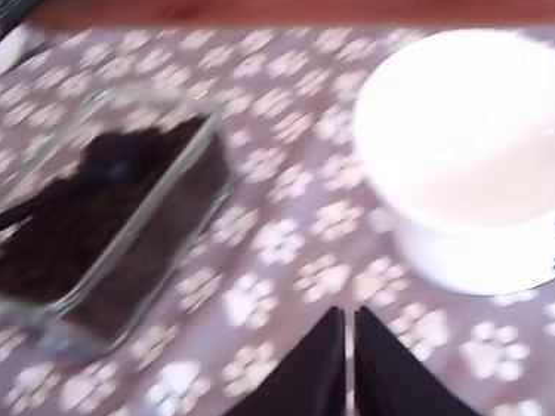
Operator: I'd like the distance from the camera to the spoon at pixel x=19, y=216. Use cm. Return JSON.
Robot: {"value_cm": 44.1}
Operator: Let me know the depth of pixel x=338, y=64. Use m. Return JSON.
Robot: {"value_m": 0.543}
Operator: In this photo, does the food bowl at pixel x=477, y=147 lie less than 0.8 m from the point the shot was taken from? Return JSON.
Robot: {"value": true}
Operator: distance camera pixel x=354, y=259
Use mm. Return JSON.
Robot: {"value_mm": 404}
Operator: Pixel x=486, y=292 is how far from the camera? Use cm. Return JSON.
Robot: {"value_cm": 35.7}
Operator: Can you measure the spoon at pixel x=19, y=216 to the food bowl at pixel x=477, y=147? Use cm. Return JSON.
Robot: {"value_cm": 28.6}
